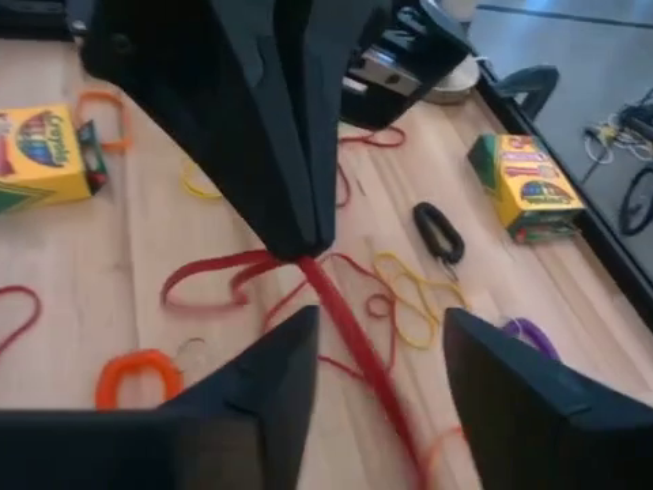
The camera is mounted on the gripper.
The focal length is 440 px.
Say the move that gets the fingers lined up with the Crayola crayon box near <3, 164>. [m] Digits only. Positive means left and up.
[0.235, 0.007]
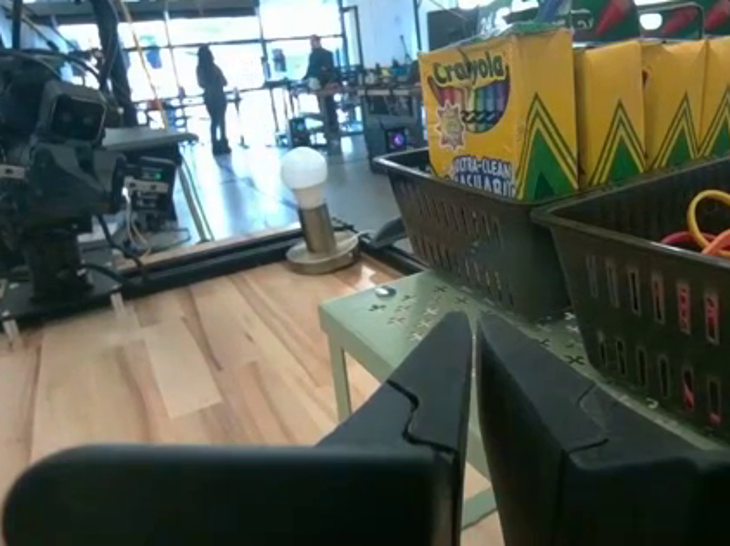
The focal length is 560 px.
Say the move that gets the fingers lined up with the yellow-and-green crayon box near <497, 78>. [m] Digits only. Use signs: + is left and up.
[-0.015, 0.039]
